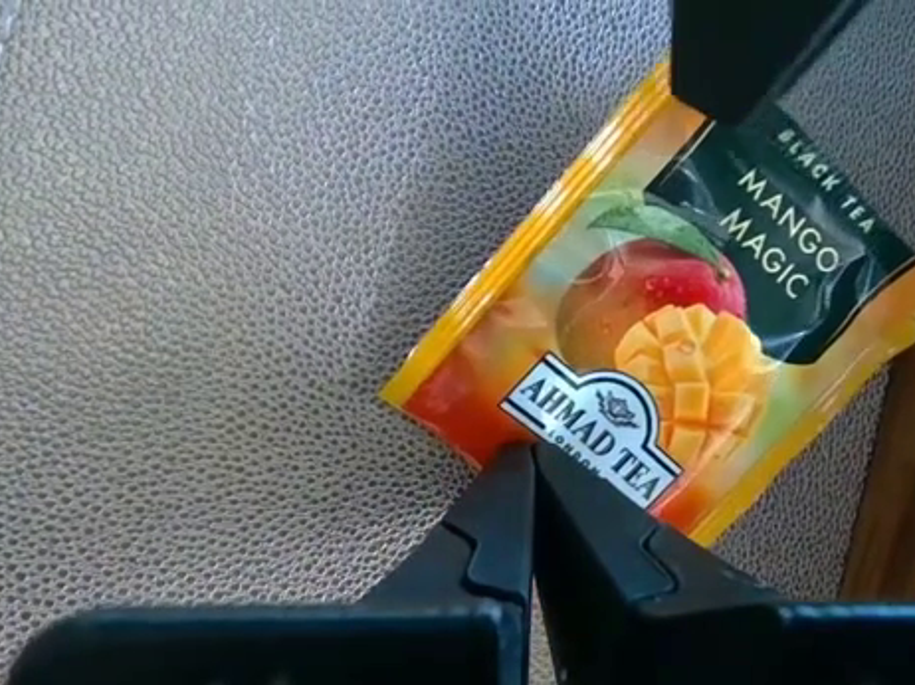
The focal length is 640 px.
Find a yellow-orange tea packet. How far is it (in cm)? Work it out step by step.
Position in the image: (700, 293)
Opposite edges: (565, 447), (828, 162)
Apparent size = sqrt((828 - 565)^2 + (447 - 162)^2) = 388 px
Actual size: about 5.8 cm
Distance = focal length * actual size / apparent size = 640 * 5.8 / 388 = 9.6 cm
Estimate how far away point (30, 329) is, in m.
0.08
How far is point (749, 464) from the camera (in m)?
0.10
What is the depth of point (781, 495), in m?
0.11
